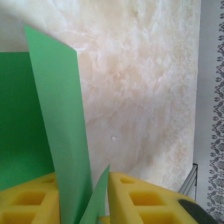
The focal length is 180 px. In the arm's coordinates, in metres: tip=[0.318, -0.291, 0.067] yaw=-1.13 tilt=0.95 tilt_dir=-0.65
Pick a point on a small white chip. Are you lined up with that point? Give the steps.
Small white chip: pixel (115, 138)
Where the gripper would land if lowered straight down: (32, 161)
Offset right in the image ≈ 0.107 m
Offset up in the image ≈ -0.002 m
Image right, in the arm's axes = (cos(yaw), sin(yaw)) = (cos(-1.13), sin(-1.13)) = (0.427, -0.904)
Image up, in the arm's axes = (-sin(yaw), cos(yaw)) = (0.904, 0.427)
Move = offset right × image right + offset up × image up = 0.107 × (0.427, -0.904) + (-0.002) × (0.904, 0.427) = (0.044, -0.098) m
Goal = tip + move = (0.318, -0.291) + (0.044, -0.098) = (0.362, -0.389) m
Length of the move = √(0.044² + (-0.098)²) = 0.107 m
Lined up (within 0.02 m)? 0.107 ≥ 0.02, so no
